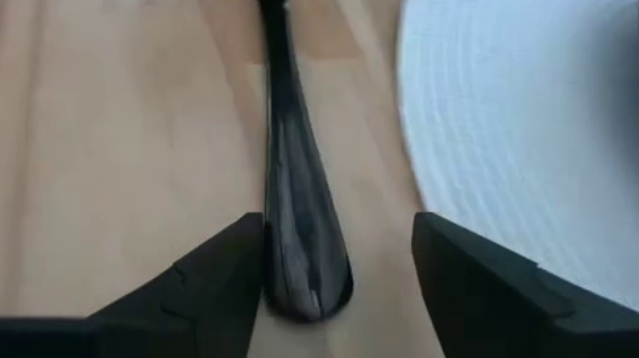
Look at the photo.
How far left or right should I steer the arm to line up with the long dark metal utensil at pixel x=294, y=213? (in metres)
Looks like 0.011 metres left.
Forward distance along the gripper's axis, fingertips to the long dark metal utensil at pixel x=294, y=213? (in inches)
Around 0.3 inches to go.
